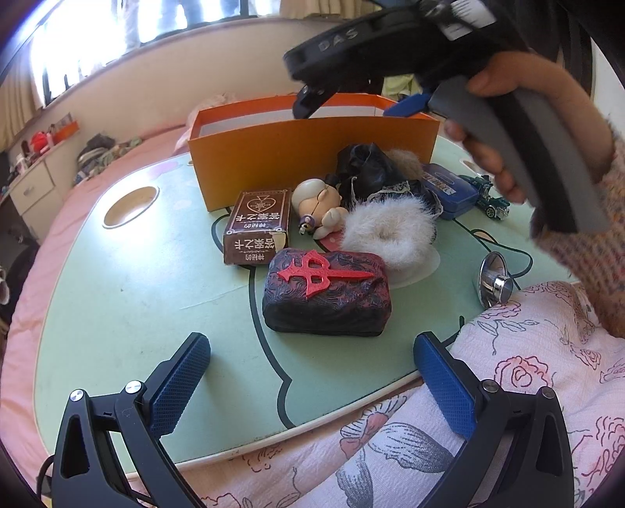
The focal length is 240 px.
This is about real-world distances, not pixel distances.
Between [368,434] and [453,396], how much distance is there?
0.132 feet

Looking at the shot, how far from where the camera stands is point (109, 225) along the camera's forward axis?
0.190 meters

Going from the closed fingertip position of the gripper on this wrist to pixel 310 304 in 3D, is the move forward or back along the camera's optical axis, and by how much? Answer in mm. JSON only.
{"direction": "back", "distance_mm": 25}

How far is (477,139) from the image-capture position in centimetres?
9.8

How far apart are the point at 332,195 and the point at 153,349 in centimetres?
14.6

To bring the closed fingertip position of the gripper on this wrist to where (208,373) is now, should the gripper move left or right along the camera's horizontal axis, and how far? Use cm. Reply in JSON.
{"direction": "left", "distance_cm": 5.2}

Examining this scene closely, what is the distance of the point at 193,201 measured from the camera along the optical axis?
20.4 cm

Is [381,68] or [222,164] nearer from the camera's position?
[381,68]

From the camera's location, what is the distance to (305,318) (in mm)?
111

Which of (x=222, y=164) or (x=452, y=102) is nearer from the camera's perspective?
(x=452, y=102)

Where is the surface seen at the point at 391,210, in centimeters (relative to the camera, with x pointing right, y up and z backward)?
(4.4, 3.0, -12.6)

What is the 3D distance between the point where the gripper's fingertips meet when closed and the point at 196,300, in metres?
0.072

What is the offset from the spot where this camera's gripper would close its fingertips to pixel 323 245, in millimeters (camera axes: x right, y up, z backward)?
(7, 48, -28)

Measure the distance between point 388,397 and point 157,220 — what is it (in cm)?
22.6

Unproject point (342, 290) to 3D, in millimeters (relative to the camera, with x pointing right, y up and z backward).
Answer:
(14, -11, -108)

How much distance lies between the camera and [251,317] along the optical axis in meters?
0.128

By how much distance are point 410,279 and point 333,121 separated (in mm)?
129

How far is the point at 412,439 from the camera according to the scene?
69 mm

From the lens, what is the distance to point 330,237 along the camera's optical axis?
0.159m

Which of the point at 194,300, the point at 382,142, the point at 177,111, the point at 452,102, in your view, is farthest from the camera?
the point at 177,111

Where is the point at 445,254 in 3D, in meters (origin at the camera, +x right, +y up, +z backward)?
(0.098, 0.008, -0.161)

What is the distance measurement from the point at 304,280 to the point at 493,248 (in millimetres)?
170

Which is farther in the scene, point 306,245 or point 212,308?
point 306,245

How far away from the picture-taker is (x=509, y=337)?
0.090 metres

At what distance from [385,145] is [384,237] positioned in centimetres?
11.7

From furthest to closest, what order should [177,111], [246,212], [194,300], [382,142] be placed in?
[177,111]
[382,142]
[246,212]
[194,300]

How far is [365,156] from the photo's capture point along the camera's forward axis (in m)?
0.162
